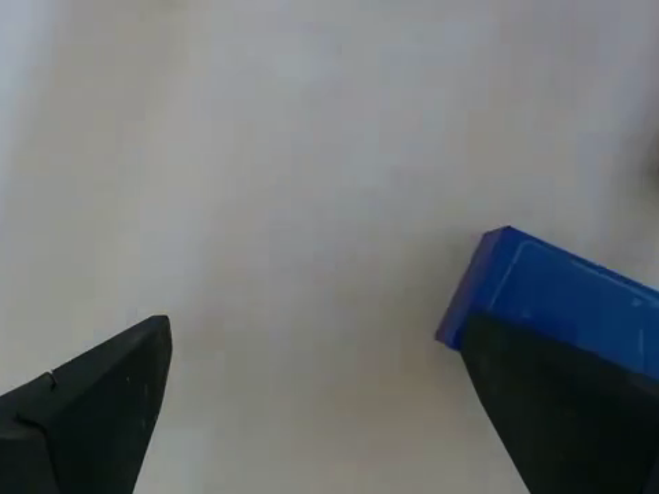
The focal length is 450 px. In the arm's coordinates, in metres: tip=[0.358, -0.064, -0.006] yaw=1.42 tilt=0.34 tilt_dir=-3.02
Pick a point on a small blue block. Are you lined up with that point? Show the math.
Small blue block: pixel (530, 283)
Spot straight below the gripper: (314, 316)
Gap right in the image ≈ 0.051 m
Gap up in the image ≈ 0.012 m
Image right, in the arm's axes = (cos(yaw), sin(yaw)) = (cos(1.42), sin(1.42)) = (0.150, 0.989)
Image up, in the arm's axes = (-sin(yaw), cos(yaw)) = (-0.989, 0.150)
Move = gap right × image right + gap up × image up = 0.051 × (0.150, 0.989) + 0.012 × (-0.989, 0.150) = (-0.004, 0.052) m
Goal = tip + move = (0.358, -0.064) + (-0.004, 0.052) = (0.354, -0.012) m
Distance to move = √((-0.004)² + 0.052²) = 0.052 m
Lined up (within 0.02 m)? 0.052 ≥ 0.02, so no
